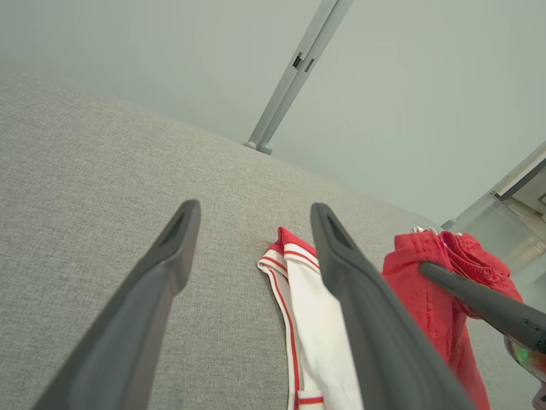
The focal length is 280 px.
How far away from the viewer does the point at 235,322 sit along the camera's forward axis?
0.686 feet

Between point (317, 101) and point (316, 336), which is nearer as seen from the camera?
point (316, 336)

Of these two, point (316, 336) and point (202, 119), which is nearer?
point (316, 336)

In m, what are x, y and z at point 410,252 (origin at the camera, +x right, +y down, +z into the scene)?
(0.112, 0.039, 0.240)

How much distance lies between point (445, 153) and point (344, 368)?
3.175ft

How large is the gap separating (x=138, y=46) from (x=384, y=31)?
0.572m

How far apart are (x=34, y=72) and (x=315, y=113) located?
631 millimetres

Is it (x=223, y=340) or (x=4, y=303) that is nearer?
(x=4, y=303)

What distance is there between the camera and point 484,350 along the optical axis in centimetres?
36.3

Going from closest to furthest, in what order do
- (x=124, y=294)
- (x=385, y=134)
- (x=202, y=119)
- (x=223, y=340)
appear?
1. (x=124, y=294)
2. (x=223, y=340)
3. (x=202, y=119)
4. (x=385, y=134)

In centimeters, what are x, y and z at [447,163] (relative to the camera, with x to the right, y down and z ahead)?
(60.2, -14.4, 100.9)

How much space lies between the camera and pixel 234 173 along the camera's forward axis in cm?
35.6

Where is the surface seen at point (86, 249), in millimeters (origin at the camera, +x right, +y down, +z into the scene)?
(-132, 32, 186)

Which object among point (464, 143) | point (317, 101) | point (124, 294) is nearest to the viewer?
point (124, 294)

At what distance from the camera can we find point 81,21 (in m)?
0.502

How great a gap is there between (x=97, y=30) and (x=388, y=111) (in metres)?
0.756

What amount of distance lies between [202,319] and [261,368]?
0.054 m

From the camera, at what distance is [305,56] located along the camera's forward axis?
662 mm

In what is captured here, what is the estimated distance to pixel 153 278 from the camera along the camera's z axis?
0.069m

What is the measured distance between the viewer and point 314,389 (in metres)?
0.198

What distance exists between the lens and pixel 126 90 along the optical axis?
607 millimetres

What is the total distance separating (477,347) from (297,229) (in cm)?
26.8

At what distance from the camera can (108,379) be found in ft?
0.164
